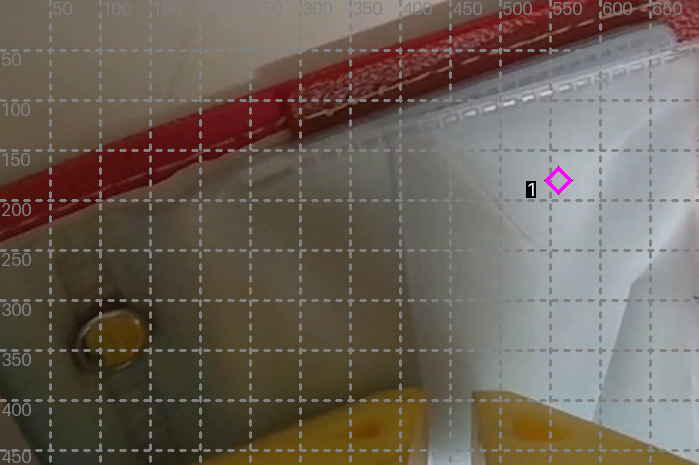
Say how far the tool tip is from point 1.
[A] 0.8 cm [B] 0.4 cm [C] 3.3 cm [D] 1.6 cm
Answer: [C] 3.3 cm
